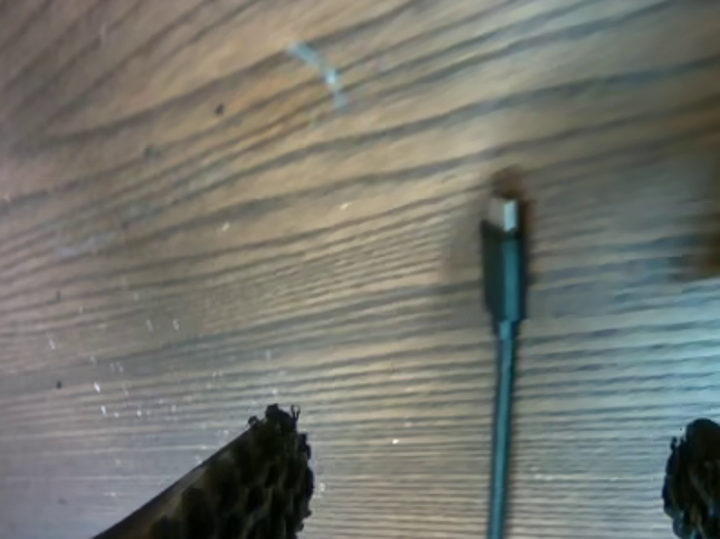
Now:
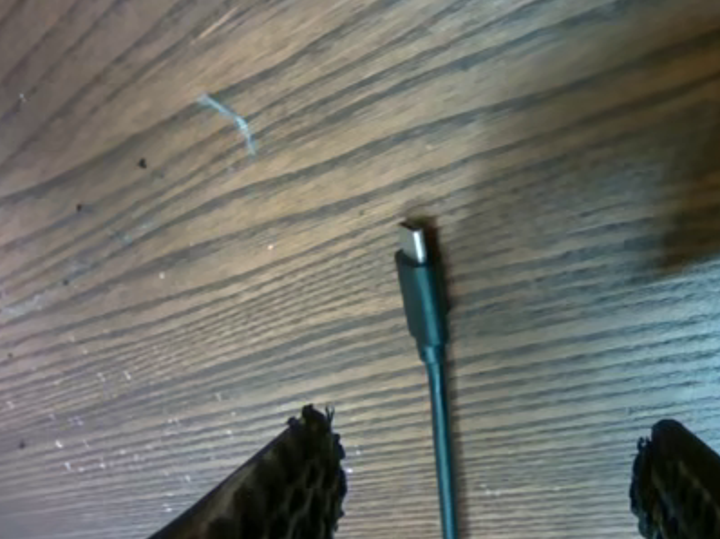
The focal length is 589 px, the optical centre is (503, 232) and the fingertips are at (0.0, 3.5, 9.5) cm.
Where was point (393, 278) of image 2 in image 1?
[471, 249]
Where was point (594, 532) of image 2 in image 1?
[647, 527]
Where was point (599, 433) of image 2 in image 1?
[670, 426]
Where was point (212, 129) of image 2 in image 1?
[298, 79]
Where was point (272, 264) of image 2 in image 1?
[343, 225]
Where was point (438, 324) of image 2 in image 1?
[518, 300]
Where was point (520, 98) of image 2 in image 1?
[638, 72]
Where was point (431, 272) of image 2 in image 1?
[518, 246]
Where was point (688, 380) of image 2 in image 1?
out of view
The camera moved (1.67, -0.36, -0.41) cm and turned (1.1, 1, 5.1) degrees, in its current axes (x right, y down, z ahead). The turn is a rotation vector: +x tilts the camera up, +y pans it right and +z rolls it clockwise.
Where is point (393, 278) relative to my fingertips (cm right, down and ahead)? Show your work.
Same point in image 1: (471, 249)
Lens distortion: small
With the camera's turn undone = (471, 249) rotated by (-1.1, -1, -5.1) degrees = (463, 264)
Shift in x = 463 - 393 = 70 px
Pixels from centre = 463 - 503 = -40 px
Depth = (focal length * move right - pixels from centre * move ahead) / shift = (589 * 1.67 - (-40) * (-0.41)) / 70 = (983.63 - 16.4) / 70 = 967.23 / 70 = 13.8 cm
Right of the camera = (x - centre x) * depth / focal length = (393 - 503) * 13.8 / 589 = -2.6 cm
Down from the camera = (y - centre y) * depth / focal length = (278 - 232) * 13.8 / 589 = 1.1 cm
From the fingertips = (right, down, depth) - fingertips = (-2.6, 1.1, 13.8) - (0.0, 3.5, 9.5) = (-2.6, -2.4, 4.3) cm
Between the fingers? no
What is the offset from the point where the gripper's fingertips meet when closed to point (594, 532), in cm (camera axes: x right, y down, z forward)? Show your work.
Same point in image 1: (647, 527)
Lens distortion: small
With the camera's turn undone = (647, 527) rotated by (-1.1, -1, -5.1) degrees = (664, 526)
Shift in x = 664 - 594 = 70 px
Pixels from centre = 664 - 503 = 161 px
Depth = (focal length * move right - pixels from centre * move ahead) / shift = (589 * 1.67 - 161 * (-0.41)) / 70 = (983.63 - (-66.01)) / 70 = 1049.64 / 70 = 15.0 cm
Right of the camera = (x - centre x) * depth / focal length = (594 - 503) * 15.0 / 589 = 2.3 cm
Down from the camera = (y - centre y) * depth / focal length = (532 - 232) * 15.0 / 589 = 7.6 cm
From the fingertips = (right, down, depth) - fingertips = (2.3, 7.6, 15.0) - (0.0, 3.5, 9.5) = (2.3, 4.1, 5.5) cm
Between the fingers? no
